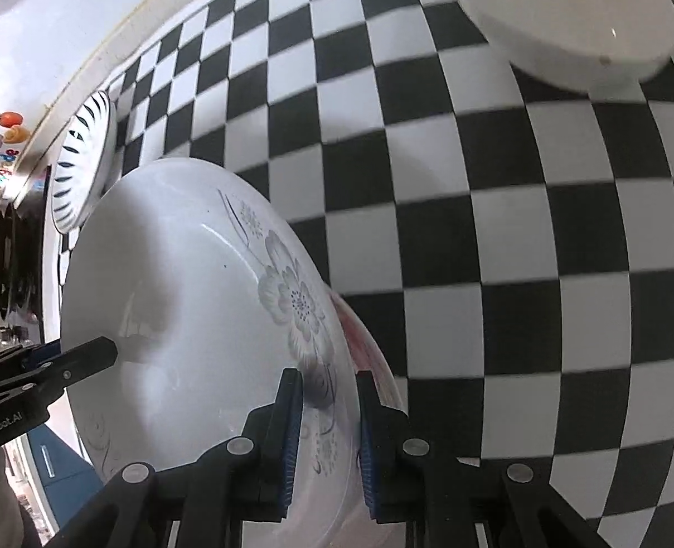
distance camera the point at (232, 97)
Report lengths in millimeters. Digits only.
237
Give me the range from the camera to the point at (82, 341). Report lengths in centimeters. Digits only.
19
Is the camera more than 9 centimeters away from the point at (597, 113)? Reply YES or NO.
YES
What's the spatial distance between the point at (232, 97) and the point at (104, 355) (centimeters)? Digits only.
21
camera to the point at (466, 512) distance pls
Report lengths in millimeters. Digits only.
51
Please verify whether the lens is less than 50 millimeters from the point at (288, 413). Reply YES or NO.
NO
